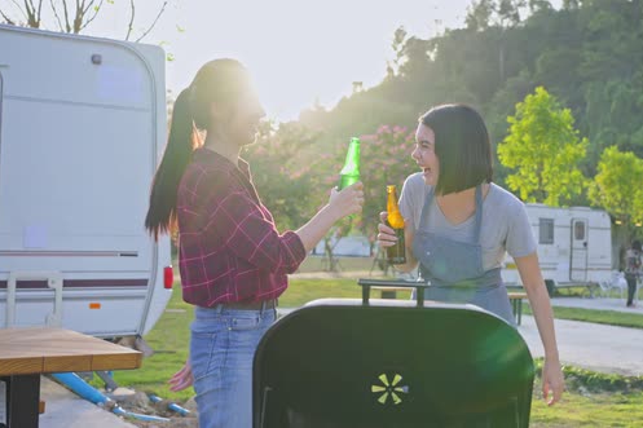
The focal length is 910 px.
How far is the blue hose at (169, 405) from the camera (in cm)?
666.8
